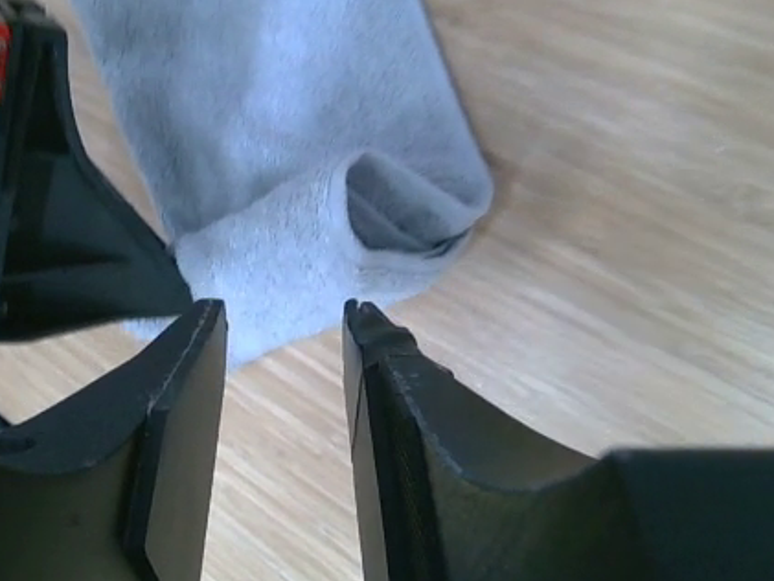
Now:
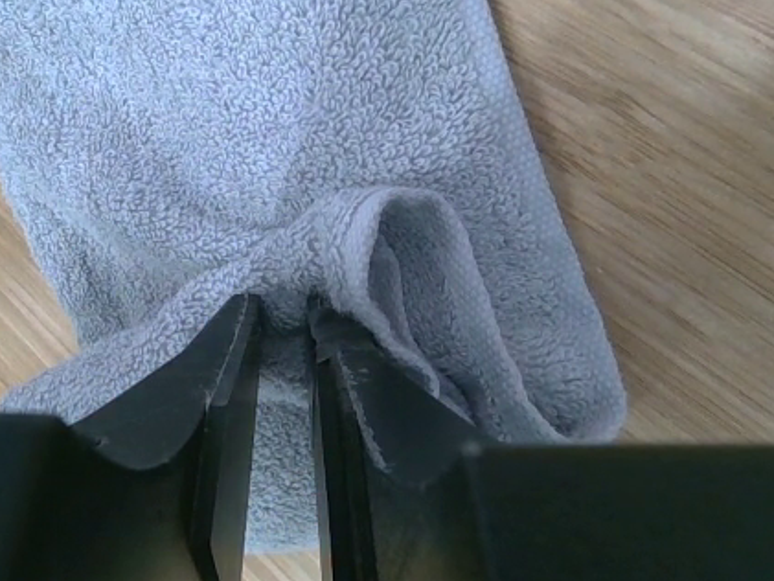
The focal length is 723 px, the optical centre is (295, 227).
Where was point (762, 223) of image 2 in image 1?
[544, 25]
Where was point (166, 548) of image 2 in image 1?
on the gripper
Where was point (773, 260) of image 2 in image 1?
[552, 41]
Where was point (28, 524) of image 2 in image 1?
on the gripper
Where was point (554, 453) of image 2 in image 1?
on the gripper
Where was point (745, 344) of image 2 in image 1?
[549, 88]
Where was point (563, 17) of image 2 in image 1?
out of view
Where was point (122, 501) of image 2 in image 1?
on the gripper
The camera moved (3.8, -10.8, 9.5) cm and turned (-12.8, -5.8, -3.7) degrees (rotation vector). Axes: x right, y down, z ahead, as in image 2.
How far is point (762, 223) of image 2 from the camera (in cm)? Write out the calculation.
Same point in image 1: (544, 25)
Lens distortion: small
Without the rotation = (544, 25) rotated by (12.8, 5.8, 3.7) degrees = (678, -156)
Disparity in y = -156 - 223 = -379 px
Pixels from centre = -156 - 227 = -383 px
Depth = (focal length * move down - pixels from centre * move ahead) / disparity = (723 * (-10.8) - (-383) * 9.5) / (-379) = (-7808.4 - (-3638.5)) / (-379) = -4169.9 / (-379) = 11.0 cm
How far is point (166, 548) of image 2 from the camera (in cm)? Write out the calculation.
Same point in image 1: it moves with the camera, so can't triangulate
Depth: about 5.4 cm
